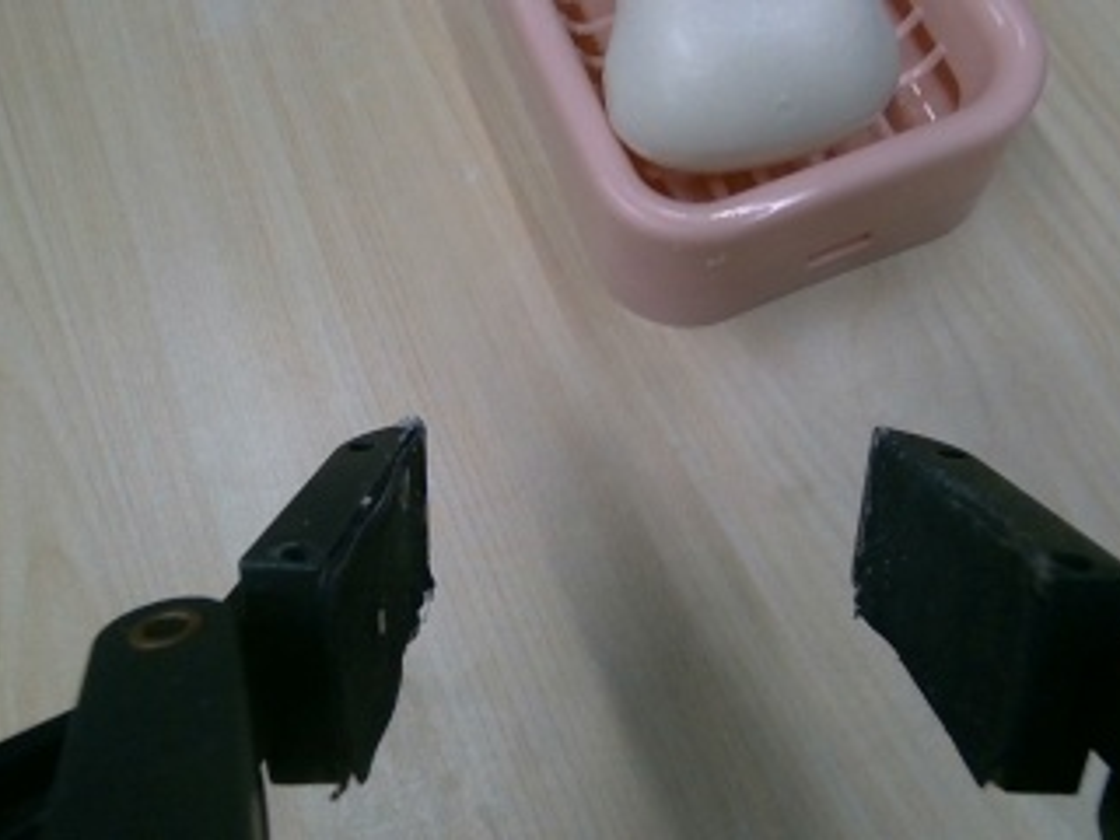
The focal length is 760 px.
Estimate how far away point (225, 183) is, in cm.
18.3
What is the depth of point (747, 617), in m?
0.143
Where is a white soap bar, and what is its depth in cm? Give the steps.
Position in the image: (743, 78)
Edges: (607, 85), (894, 85)
Apparent size = 894 - 607 = 287 px
Actual size: about 4.9 cm
Distance from the camera = focal length * actual size / apparent size = 760 * 4.9 / 287 = 13.0 cm
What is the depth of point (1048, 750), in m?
0.069
